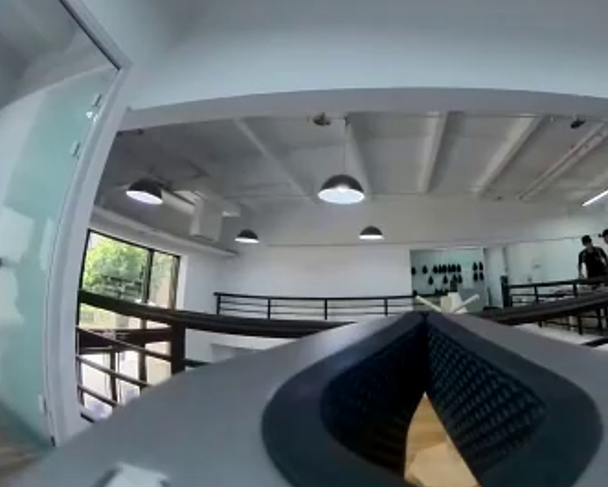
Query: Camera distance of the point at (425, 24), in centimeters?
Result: Maybe 126.4 cm.
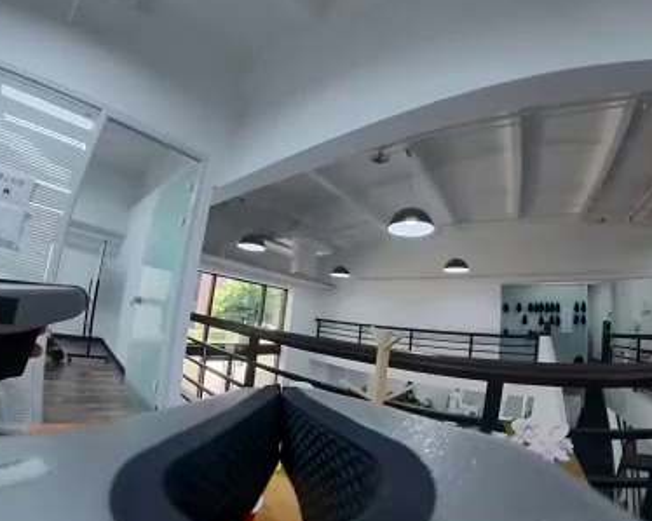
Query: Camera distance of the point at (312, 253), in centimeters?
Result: Maybe 549.1 cm.
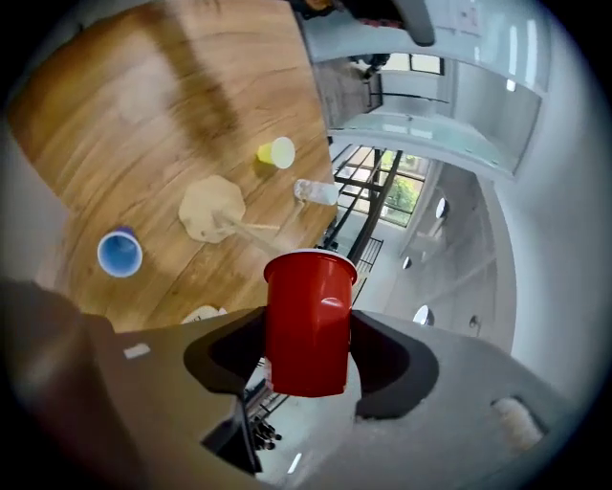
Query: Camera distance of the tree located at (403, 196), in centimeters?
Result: Maybe 499.6 cm.
